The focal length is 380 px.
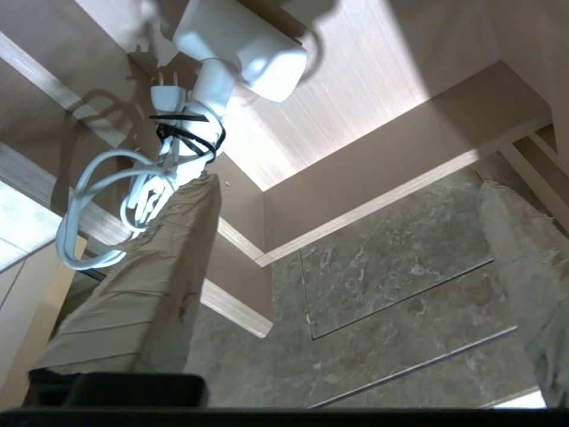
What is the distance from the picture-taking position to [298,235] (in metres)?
0.478

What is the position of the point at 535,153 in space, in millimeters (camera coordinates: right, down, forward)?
(274, -66, 390)

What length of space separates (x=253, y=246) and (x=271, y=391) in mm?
197

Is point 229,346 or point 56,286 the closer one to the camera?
point 229,346

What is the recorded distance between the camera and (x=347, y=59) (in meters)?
0.443

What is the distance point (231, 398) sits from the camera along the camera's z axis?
1.767 ft

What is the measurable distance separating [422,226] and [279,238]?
0.665 ft

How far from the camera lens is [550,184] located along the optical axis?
1.196 feet

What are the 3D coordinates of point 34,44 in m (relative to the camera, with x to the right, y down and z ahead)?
(-0.212, -0.145, 0.343)

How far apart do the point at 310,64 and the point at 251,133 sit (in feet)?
0.387

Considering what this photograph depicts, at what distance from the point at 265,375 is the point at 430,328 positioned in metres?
0.236

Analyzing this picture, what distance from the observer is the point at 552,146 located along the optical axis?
0.361 meters

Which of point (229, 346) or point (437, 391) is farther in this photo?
point (229, 346)

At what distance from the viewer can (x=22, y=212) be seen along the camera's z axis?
2.876ft

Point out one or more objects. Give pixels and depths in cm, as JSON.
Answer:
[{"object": "hair dryer", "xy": [242, 45], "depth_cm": 37.3}]

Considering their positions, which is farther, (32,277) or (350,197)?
(32,277)

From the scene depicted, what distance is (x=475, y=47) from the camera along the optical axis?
0.437 meters

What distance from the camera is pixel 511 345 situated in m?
0.368
